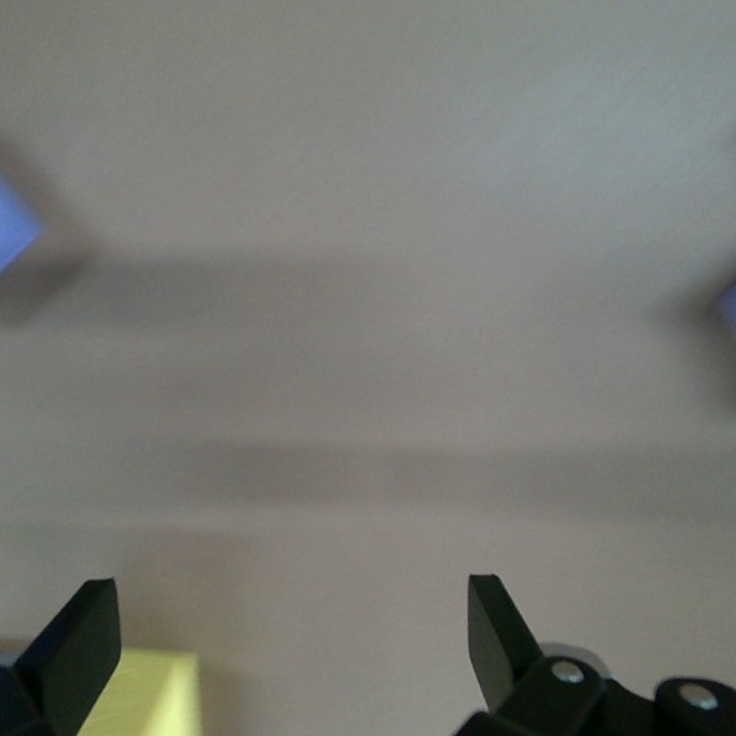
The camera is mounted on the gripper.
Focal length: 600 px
Is the yellow block leftward or rightward of the gripper?
Left
Along the approach axis only, how far from the fingertips to the yellow block (centimetres)?
Approximately 10.2cm
Vertically, in the gripper's view, how far is the yellow block from the jaws' center line (centimetres)?
10.7cm down
